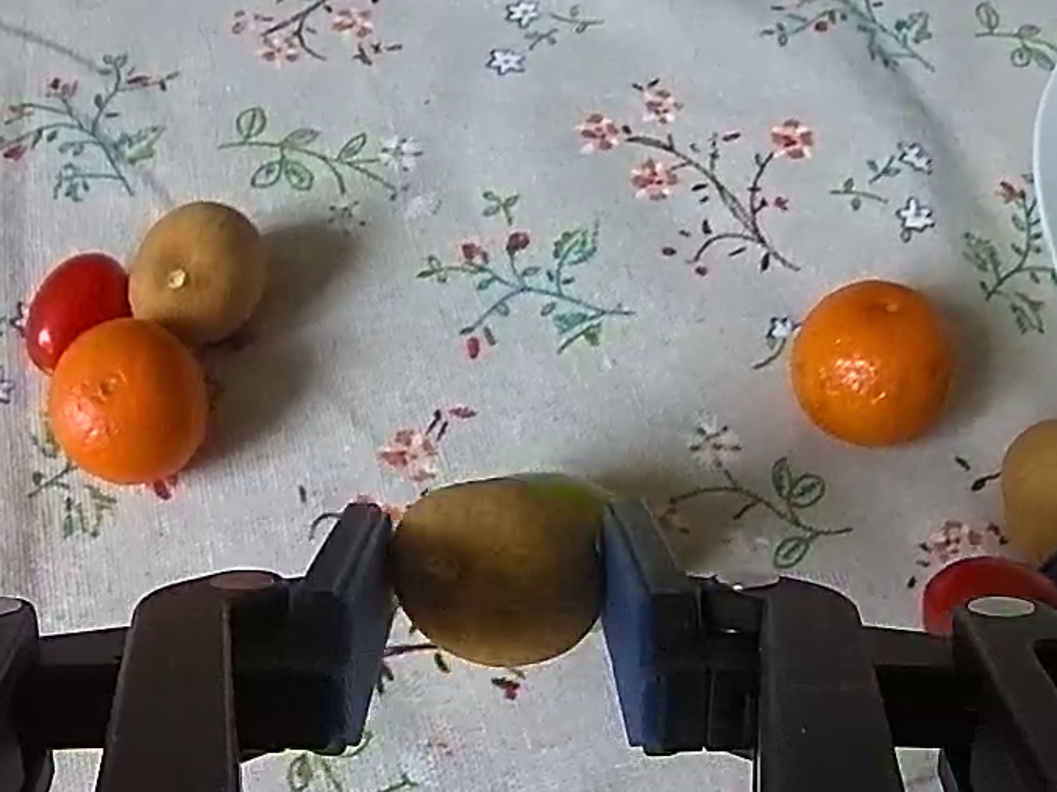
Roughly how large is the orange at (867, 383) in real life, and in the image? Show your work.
Actual size ≈ 3.1 cm
Endpoints: (856, 442), (888, 281)
Size in pixels = √((888 − 856)² + (442 − 281)²) = 164 px
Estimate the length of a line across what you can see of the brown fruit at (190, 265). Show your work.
Actual size ≈ 2.5 cm
Endpoints: (143, 242), (259, 299)
Size in pixels = √((259 − 143)² + (299 − 242)²) = 129 px
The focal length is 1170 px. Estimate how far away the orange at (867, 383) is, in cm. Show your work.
Distance from the camera = focal length × actual size ÷ size in pixels = 1170 × 3.1 ÷ 164 = 22.1 cm
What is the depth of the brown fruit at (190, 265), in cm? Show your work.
Distance from the camera = focal length × actual size ÷ size in pixels = 1170 × 2.5 ÷ 129 = 22.7 cm
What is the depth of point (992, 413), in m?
0.229
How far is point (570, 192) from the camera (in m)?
0.259
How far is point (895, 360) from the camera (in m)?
0.206
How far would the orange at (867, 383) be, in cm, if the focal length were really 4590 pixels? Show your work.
Distance from the camera = focal length × actual size ÷ size in pixels = 4590 × 3.1 ÷ 164 = 86.8 cm
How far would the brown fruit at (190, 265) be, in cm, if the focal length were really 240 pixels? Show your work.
Distance from the camera = focal length × actual size ÷ size in pixels = 240 × 2.5 ÷ 129 = 4.7 cm
